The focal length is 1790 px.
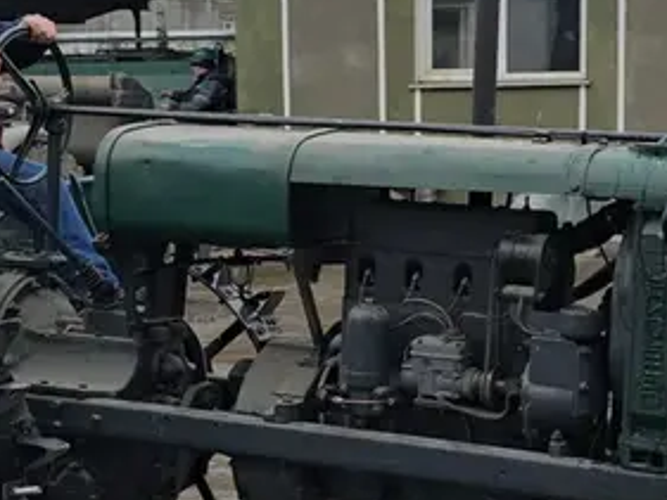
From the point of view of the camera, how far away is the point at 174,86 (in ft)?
49.8

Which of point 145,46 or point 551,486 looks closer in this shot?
point 551,486

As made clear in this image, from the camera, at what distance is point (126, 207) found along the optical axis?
4029 millimetres

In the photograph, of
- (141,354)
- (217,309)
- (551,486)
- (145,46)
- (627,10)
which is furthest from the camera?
(145,46)

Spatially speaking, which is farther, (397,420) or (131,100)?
(131,100)

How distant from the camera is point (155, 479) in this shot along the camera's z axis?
4.26m

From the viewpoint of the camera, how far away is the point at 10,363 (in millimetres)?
4153

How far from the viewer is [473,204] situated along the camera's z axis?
383cm

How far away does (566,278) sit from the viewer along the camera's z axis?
12.3 feet

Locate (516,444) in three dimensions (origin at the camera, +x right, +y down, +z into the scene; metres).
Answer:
(0.39, 0.41, 3.78)

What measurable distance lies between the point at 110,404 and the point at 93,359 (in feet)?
0.93

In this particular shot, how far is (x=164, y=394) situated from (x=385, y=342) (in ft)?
2.17

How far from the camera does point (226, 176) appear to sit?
12.7ft

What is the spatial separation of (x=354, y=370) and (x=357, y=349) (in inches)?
1.8

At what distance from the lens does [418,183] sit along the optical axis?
11.9ft

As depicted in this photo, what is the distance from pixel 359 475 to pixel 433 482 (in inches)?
10.0

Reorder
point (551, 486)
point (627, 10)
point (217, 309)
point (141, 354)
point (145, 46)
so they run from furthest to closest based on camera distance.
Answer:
point (145, 46) > point (627, 10) > point (217, 309) > point (141, 354) > point (551, 486)

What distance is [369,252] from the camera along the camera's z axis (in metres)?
3.93

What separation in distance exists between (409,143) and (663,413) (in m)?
0.78

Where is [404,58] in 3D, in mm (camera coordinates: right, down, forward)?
(499, -1344, 12528)

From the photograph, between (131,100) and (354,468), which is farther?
(131,100)

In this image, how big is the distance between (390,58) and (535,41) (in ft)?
3.33

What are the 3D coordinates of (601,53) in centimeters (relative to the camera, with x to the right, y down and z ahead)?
(182, -134, 1214)
